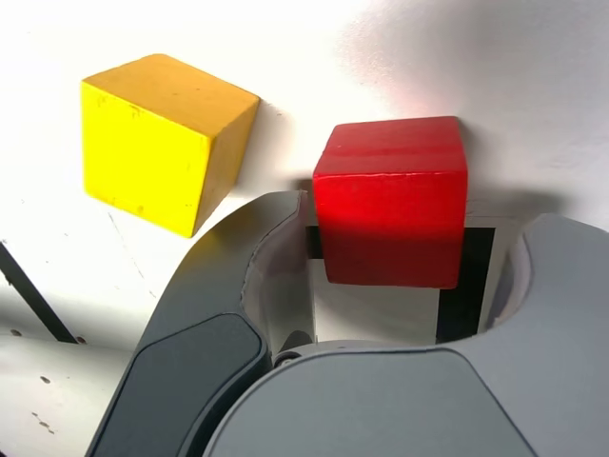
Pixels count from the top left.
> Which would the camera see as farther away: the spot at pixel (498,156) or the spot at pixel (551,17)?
the spot at pixel (498,156)
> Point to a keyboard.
not found
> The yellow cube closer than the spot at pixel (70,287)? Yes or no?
yes
